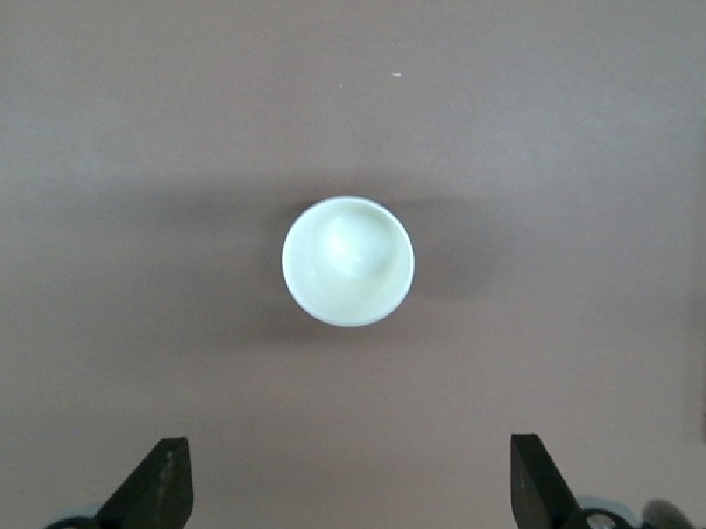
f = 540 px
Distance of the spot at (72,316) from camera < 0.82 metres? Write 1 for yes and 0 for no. 1
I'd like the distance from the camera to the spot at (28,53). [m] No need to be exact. 0.41 metres
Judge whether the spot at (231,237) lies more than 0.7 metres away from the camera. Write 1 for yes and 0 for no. 0
